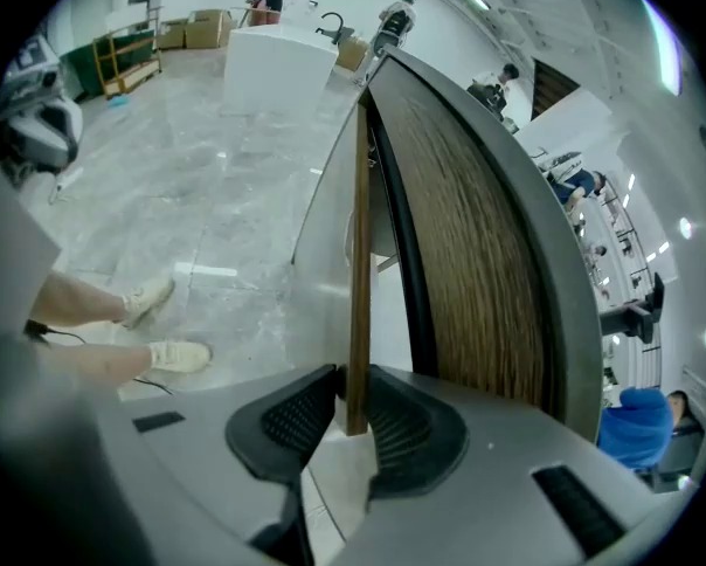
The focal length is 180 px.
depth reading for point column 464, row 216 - 72 millimeters
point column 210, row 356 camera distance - 552 millimeters
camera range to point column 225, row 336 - 599 millimeters
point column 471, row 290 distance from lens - 69 millimeters
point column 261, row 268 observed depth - 718 millimeters
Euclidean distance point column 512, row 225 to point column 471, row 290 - 32 millimeters
